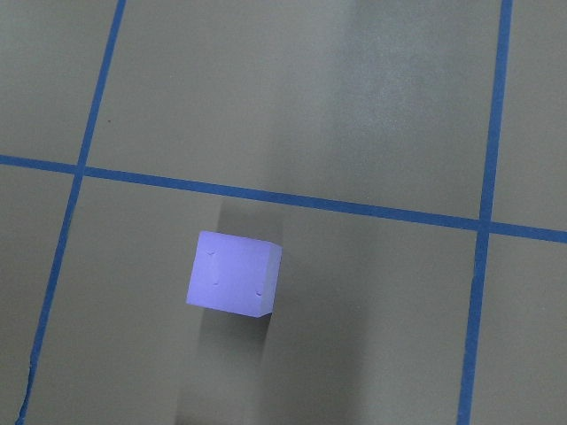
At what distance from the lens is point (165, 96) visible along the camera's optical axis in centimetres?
43.0

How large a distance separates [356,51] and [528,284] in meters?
0.266

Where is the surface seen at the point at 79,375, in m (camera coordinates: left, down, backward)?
(0.199, 0.161, -0.397)

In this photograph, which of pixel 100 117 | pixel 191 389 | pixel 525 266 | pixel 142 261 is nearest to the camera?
pixel 525 266

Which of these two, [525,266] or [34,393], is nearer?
[525,266]

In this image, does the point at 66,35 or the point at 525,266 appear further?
the point at 66,35

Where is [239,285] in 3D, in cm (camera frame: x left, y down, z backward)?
(3.5, 5.9, -32.5)

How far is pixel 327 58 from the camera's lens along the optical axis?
0.408m

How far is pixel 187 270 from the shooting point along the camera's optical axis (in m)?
0.397

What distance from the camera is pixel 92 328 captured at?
1.321 ft

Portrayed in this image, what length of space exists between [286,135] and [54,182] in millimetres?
253

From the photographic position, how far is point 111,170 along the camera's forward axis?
427mm

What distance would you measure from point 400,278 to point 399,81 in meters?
0.188

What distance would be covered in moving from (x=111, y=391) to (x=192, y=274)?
6.40 inches

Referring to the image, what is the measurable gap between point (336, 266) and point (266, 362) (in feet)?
0.356

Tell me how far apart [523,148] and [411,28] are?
155 mm

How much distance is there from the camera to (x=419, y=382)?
34.9cm

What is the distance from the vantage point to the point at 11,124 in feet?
1.492

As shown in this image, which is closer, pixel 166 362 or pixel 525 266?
pixel 525 266

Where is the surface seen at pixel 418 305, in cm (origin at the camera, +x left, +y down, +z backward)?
(-11.9, 8.3, -35.9)

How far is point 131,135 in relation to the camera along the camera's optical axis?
0.429 meters

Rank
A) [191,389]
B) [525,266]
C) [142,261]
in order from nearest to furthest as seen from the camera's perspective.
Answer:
1. [525,266]
2. [191,389]
3. [142,261]

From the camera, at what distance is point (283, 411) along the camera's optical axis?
36.2 centimetres
